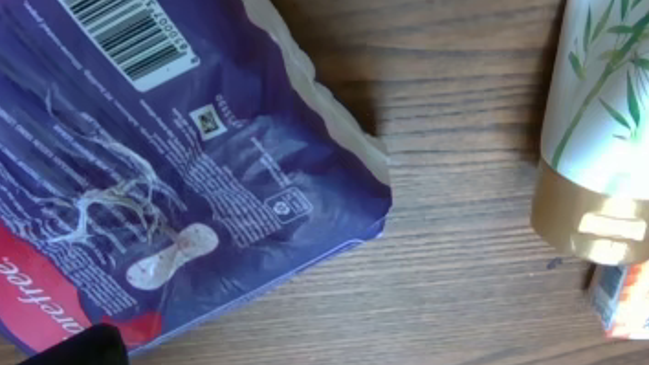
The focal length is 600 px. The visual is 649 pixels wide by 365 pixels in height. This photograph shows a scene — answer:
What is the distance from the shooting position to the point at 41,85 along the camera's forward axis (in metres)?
0.15

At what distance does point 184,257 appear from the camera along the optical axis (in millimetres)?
184

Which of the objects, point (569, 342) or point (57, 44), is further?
point (569, 342)

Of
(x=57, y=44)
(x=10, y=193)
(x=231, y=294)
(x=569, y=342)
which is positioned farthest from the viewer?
(x=569, y=342)

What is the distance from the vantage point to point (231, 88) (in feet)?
0.51

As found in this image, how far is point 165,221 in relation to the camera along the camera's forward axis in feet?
0.58

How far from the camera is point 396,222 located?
247 mm

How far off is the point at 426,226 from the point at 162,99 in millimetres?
129

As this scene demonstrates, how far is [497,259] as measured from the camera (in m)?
0.26

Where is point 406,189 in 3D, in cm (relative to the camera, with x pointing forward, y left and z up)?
(23.8, -3.3, -0.3)

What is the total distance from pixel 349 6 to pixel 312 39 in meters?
0.02

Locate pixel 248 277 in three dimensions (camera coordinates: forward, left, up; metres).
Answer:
(0.189, 0.022, -0.029)

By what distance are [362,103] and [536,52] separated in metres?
0.07

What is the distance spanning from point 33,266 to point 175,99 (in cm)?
7.0

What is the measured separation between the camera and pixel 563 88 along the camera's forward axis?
19.1 centimetres

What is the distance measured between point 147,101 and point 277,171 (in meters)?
0.04

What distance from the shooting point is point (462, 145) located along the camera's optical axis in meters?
0.23

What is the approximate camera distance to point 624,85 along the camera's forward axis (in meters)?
0.17

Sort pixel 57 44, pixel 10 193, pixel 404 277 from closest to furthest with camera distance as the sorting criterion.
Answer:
1. pixel 57 44
2. pixel 10 193
3. pixel 404 277

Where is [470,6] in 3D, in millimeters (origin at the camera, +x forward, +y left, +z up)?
(197, -50, 60)

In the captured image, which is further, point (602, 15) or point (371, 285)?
point (371, 285)

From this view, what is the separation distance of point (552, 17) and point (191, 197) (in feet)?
0.44

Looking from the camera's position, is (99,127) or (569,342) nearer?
(99,127)
